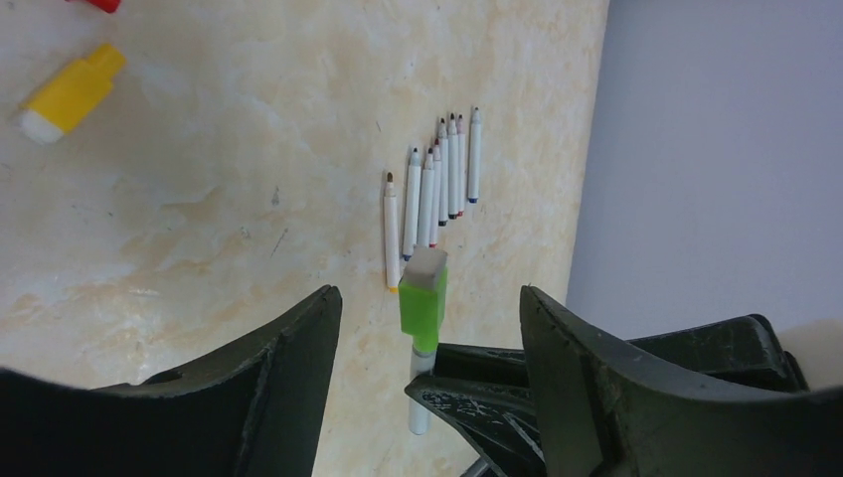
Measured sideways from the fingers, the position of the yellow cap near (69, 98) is 12.1 centimeters left.
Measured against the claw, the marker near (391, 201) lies left.
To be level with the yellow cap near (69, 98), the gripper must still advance 4.6 centimeters.
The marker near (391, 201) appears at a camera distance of 30.0 centimeters.
